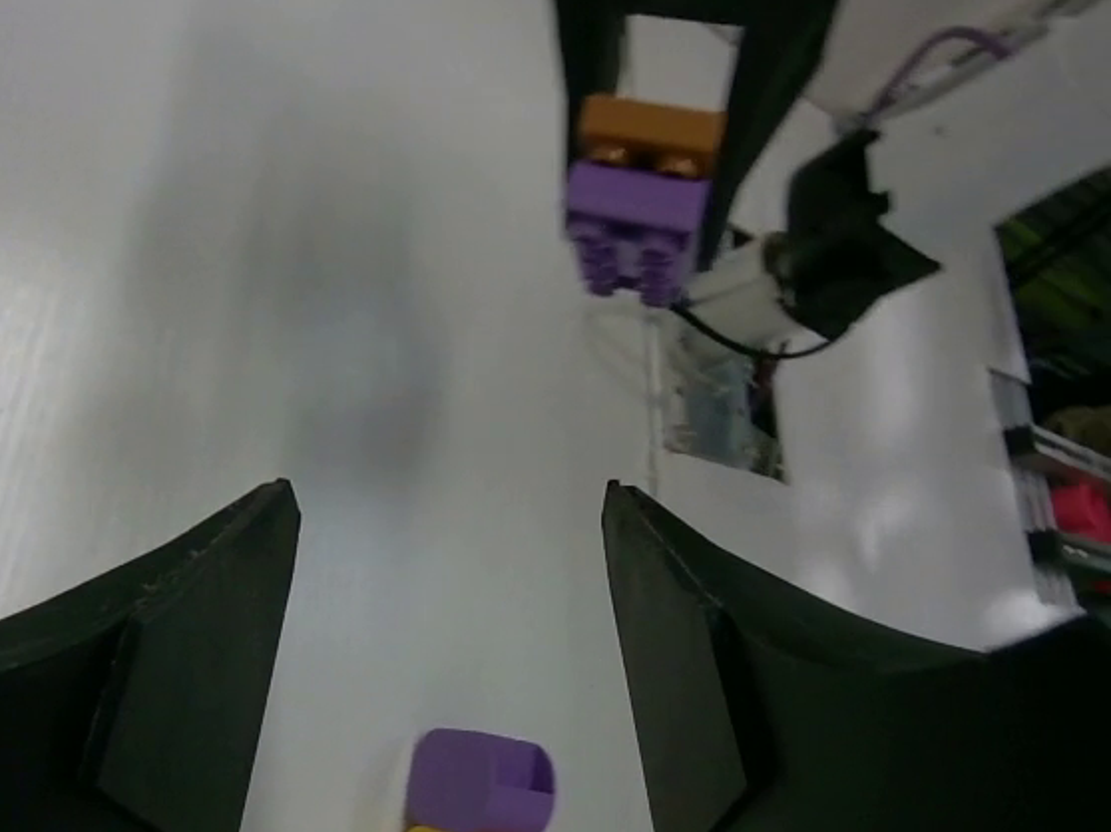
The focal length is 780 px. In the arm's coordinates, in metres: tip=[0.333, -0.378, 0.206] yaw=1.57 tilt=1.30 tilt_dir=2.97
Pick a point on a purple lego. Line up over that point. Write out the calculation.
Purple lego: pixel (476, 785)
Going straight down, the gripper lands at: (202, 614)
Offset right in the image ≈ 0.101 m
Offset up in the image ≈ -0.063 m
Image right, in the arm's axes = (cos(yaw), sin(yaw)) = (cos(1.57), sin(1.57)) = (0.001, 1.000)
Image up, in the arm's axes = (-sin(yaw), cos(yaw)) = (-1.000, 0.001)
Move = offset right · image right + offset up · image up = 0.101 · (0.001, 1.000) + (-0.063) · (-1.000, 0.001) = (0.063, 0.101) m
Goal = tip + move = (0.333, -0.378) + (0.063, 0.101) = (0.396, -0.277) m
Length of the move = √(0.063² + 0.101²) = 0.119 m
Lined up before moving (within 0.02 m)? 0.119 ≥ 0.02, so no
